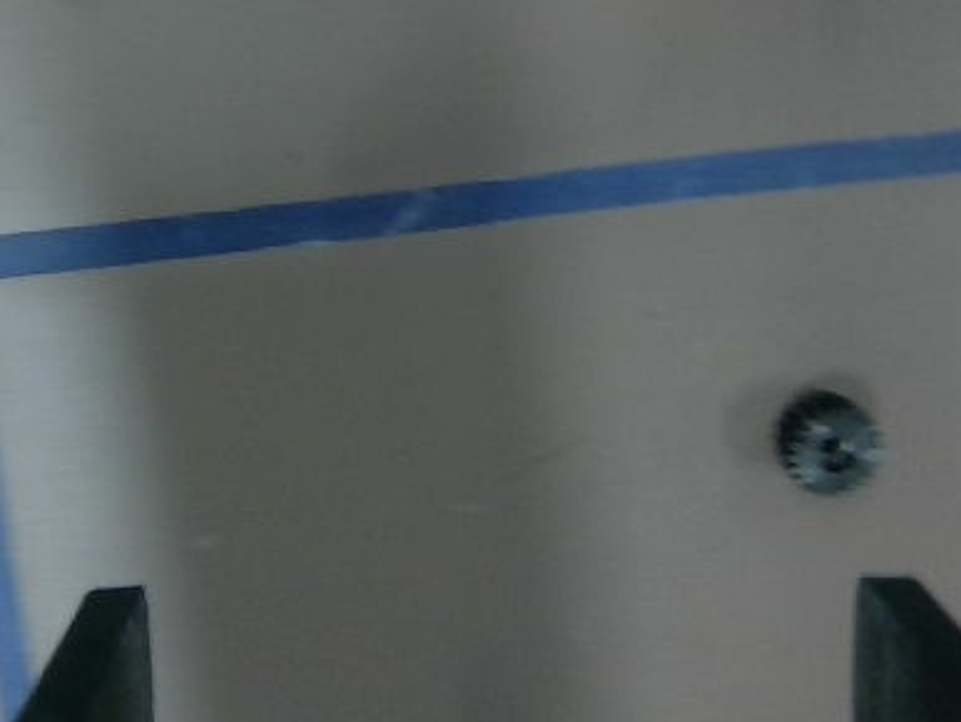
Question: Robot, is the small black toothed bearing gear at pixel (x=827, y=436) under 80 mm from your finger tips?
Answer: nope

